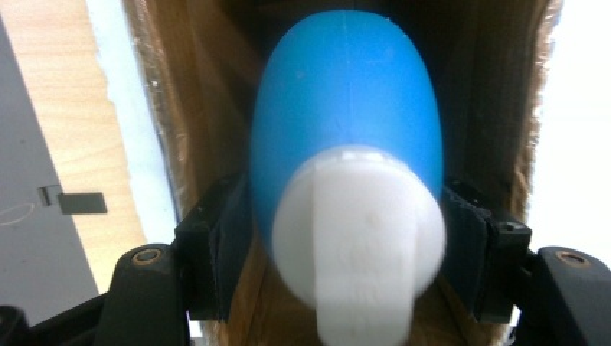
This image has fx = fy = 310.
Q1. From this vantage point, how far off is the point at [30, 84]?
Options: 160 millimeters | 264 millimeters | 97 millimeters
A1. 264 millimeters

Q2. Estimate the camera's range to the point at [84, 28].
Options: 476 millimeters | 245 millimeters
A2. 245 millimeters

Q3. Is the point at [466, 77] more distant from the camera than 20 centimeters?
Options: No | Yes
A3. No

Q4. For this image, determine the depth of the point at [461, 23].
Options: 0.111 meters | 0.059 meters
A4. 0.111 meters

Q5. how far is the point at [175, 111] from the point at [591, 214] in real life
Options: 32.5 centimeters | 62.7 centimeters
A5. 32.5 centimeters

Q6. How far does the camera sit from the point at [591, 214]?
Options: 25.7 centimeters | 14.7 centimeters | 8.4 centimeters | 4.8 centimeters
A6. 25.7 centimeters

